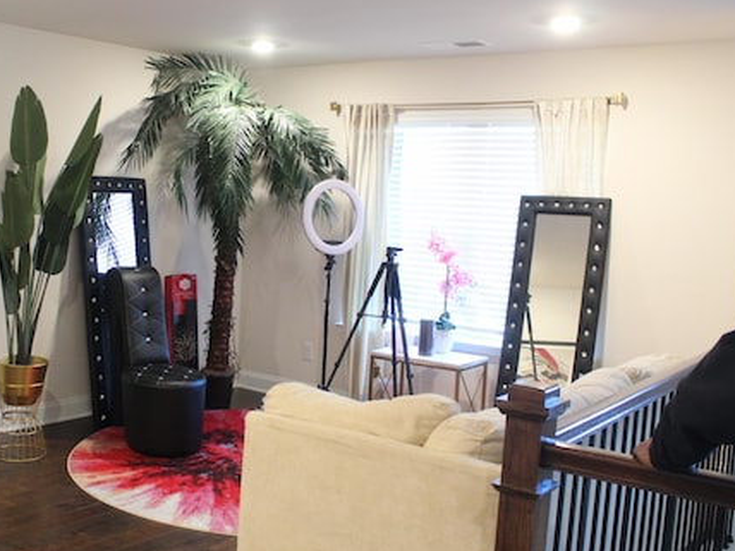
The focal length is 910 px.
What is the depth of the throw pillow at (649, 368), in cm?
374.4
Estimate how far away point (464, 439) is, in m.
2.60
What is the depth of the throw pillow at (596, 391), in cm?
318.8
